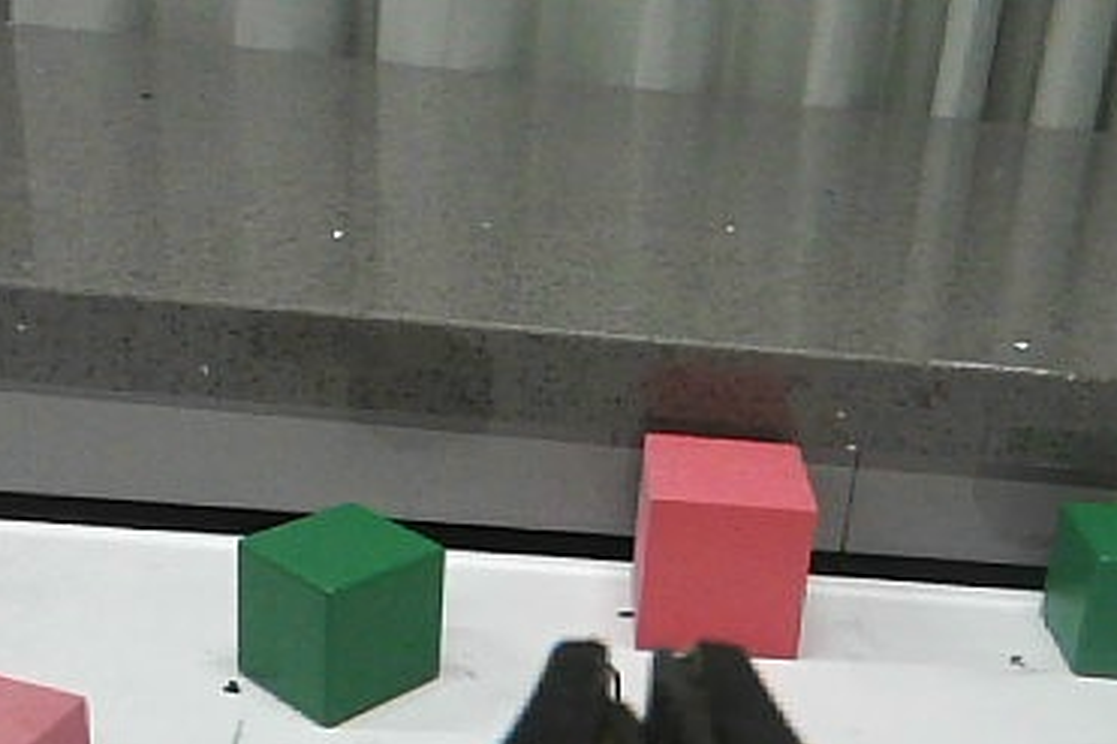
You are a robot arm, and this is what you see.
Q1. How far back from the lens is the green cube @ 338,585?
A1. approximately 44.9 cm

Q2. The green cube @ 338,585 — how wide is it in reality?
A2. approximately 6.3 cm

